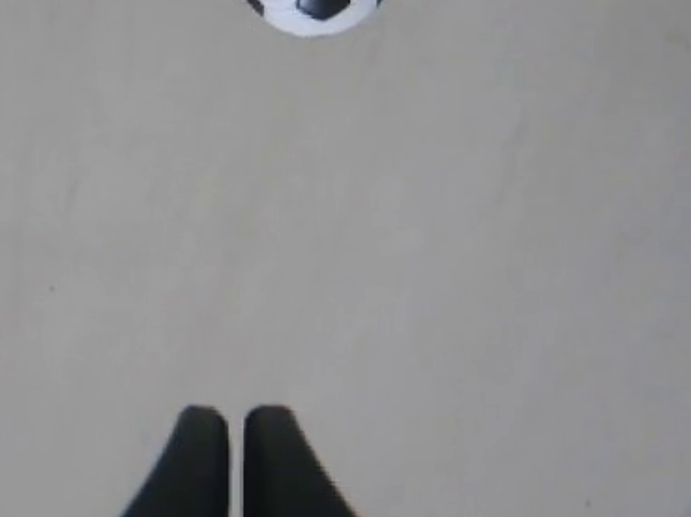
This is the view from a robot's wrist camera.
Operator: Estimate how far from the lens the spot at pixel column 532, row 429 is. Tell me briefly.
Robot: Looks like 32.8 centimeters.
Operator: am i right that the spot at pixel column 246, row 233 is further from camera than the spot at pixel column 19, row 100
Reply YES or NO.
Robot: YES
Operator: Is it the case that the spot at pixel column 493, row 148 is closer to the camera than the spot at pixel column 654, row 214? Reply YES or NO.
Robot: YES
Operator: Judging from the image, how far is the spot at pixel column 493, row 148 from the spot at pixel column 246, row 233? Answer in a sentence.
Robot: I get 7.6 centimeters.
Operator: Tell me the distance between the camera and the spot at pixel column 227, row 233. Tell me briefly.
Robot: Maybe 23.7 centimeters.
